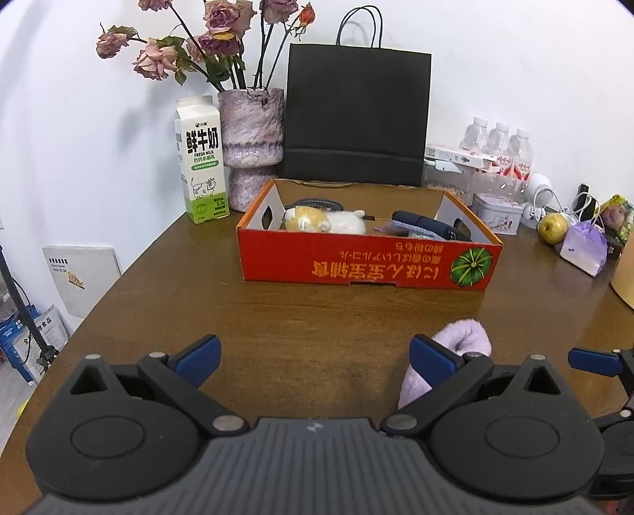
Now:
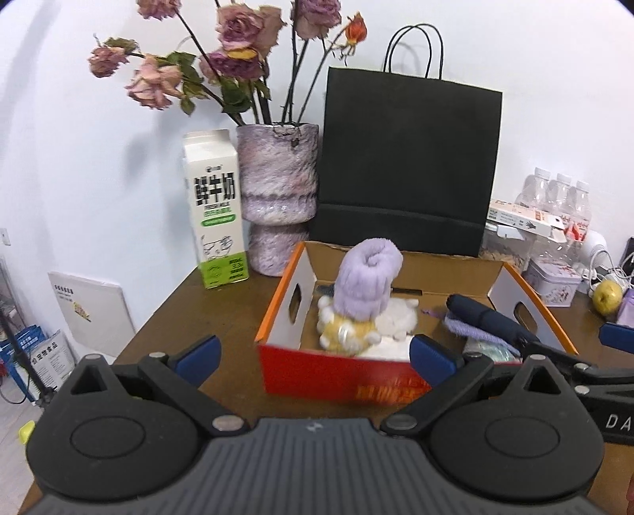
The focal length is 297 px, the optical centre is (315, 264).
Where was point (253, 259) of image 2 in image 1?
[233, 199]
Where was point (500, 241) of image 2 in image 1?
[440, 174]
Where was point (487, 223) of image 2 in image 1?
[426, 159]
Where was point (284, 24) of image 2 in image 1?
[255, 13]
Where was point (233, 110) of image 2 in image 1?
[216, 80]
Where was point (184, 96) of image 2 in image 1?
[178, 69]
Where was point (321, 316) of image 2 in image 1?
[286, 218]
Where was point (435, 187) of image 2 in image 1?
[378, 131]
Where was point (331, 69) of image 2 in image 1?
[292, 45]
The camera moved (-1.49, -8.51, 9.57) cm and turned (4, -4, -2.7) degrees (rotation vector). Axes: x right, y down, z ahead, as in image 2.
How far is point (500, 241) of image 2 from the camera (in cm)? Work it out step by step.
Same point in image 1: (440, 174)
Lens distortion: too large to triangulate
Estimated depth ≈ 40.5 cm
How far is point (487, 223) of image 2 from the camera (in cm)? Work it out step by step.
Same point in image 1: (426, 159)
Lens distortion: too large to triangulate
Estimated depth ≈ 40.0 cm
